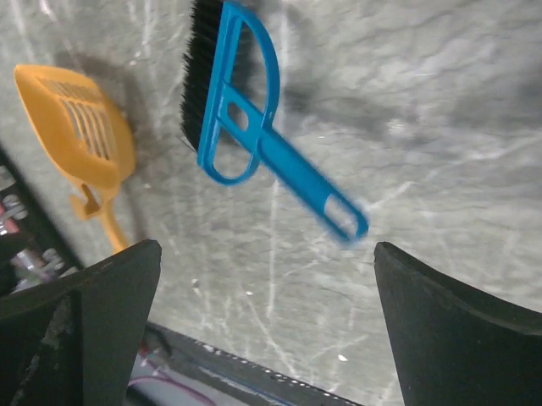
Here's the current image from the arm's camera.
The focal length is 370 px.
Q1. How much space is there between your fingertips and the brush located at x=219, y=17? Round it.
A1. roughly 13 centimeters

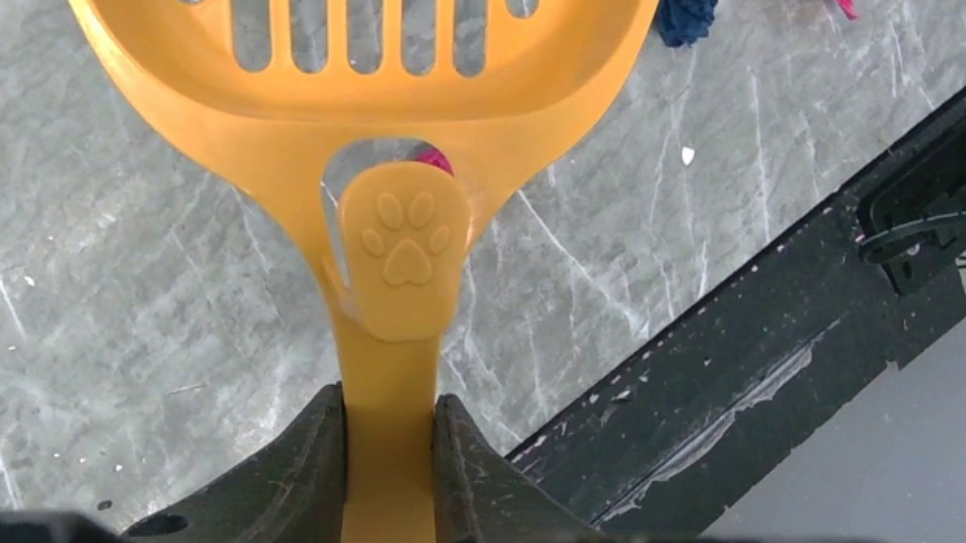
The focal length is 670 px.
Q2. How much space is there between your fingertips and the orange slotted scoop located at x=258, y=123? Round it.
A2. roughly 7 centimeters

